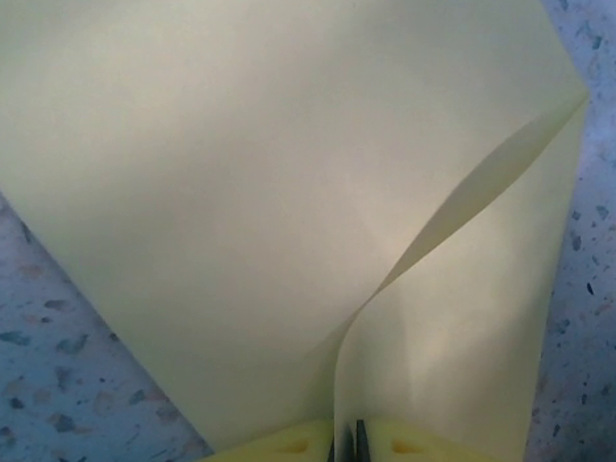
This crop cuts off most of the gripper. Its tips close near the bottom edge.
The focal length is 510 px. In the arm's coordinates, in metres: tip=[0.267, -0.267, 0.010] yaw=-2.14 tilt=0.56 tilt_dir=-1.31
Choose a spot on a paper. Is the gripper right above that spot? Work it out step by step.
Paper: pixel (250, 136)
Spot straight below the gripper: (349, 442)
Error right in the picture ≈ -0.017 m
Error up in the picture ≈ 0.053 m
Picture right, in the arm's axes = (cos(yaw), sin(yaw)) = (cos(-2.14), sin(-2.14)) = (-0.539, -0.842)
Picture up, in the arm's axes = (-sin(yaw), cos(yaw)) = (0.842, -0.539)
Move = error right · picture right + error up · picture up = -0.017 · (-0.539, -0.842) + 0.053 · (0.842, -0.539) = (0.054, -0.014) m
Target = tip + move = (0.267, -0.267) + (0.054, -0.014) = (0.321, -0.281) m
Length of the move = √(0.054² + (-0.014)²) = 0.056 m
Lined up (within 0.02 m)? 0.056 ≥ 0.02, so no
